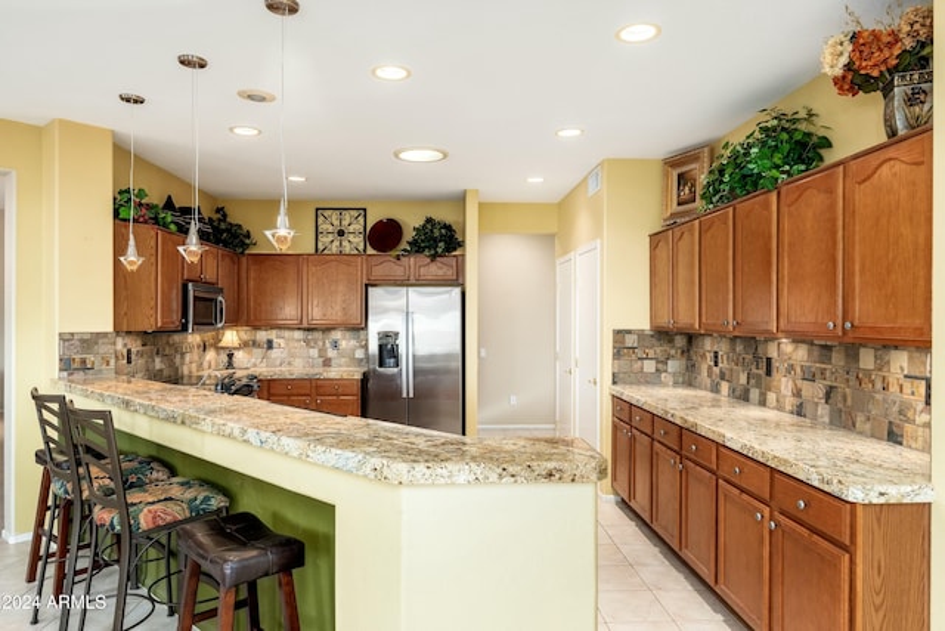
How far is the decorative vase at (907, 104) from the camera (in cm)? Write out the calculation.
Endpoints: (906, 71), (906, 133)
True size ≈ 21.9 cm
Size in pixels = 133 − 71 = 62 px
Focal length ≈ 600 px
Depth = focal length × true size ÷ size in pixels = 600 × 21.9 ÷ 62 = 211.9 cm
